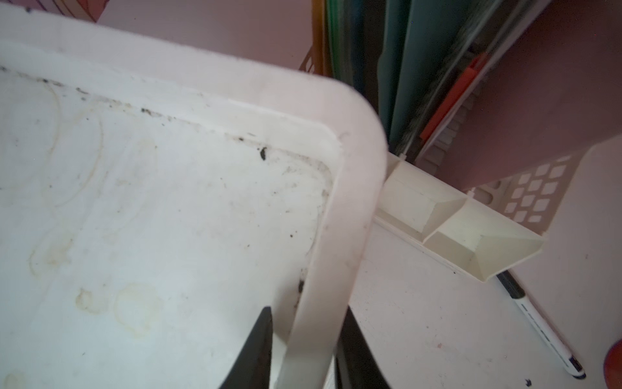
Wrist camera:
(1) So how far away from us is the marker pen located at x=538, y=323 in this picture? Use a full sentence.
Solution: The camera sees the marker pen located at x=538, y=323 at a depth of 0.282 m.
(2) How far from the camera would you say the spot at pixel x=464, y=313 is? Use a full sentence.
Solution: The spot at pixel x=464, y=313 appears at a camera distance of 0.303 m.
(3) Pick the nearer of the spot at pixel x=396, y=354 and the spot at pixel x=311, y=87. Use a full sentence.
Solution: Comparing how far the spot at pixel x=396, y=354 and the spot at pixel x=311, y=87 are from the camera, the nearer is the spot at pixel x=311, y=87.
